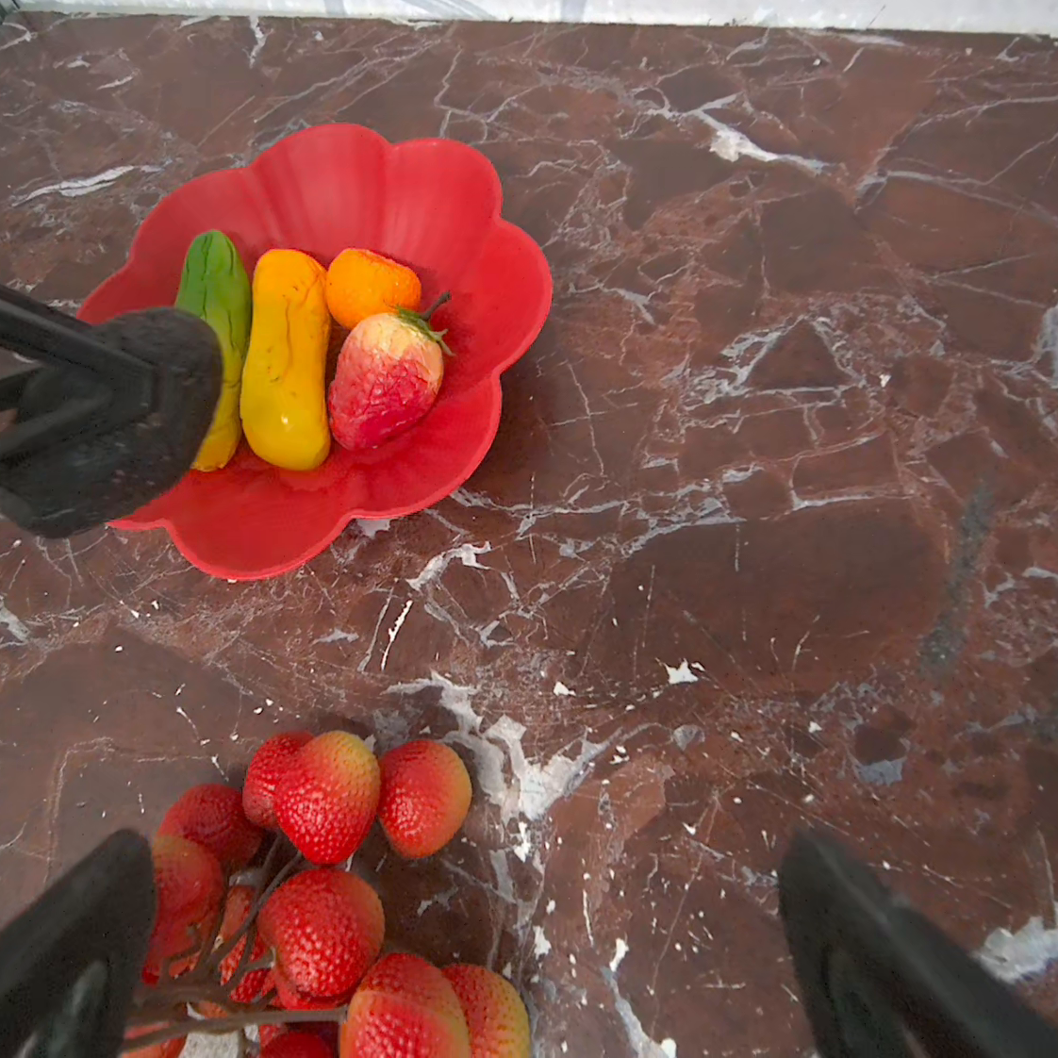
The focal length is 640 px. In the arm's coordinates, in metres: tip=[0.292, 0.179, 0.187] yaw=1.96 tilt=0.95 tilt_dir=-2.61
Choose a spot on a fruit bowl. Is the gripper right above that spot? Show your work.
Fruit bowl: pixel (336, 191)
Going straight down, the gripper lands at: (546, 846)
Gap right in the image ≈ -0.099 m
Gap up in the image ≈ 0.325 m
Image right, in the arm's axes = (cos(yaw), sin(yaw)) = (cos(1.96), sin(1.96)) = (-0.379, 0.925)
Image up, in the arm's axes = (-sin(yaw), cos(yaw)) = (-0.925, -0.379)
Move = gap right · image right + gap up · image up = -0.099 · (-0.379, 0.925) + 0.325 · (-0.925, -0.379) = (-0.263, -0.215) m
Goal = tip + move = (0.292, 0.179) + (-0.263, -0.215) = (0.029, -0.036) m
Distance to move = √((-0.263)² + (-0.215)²) = 0.340 m
Lined up (within 0.02 m)? 0.340 ≥ 0.02, so no
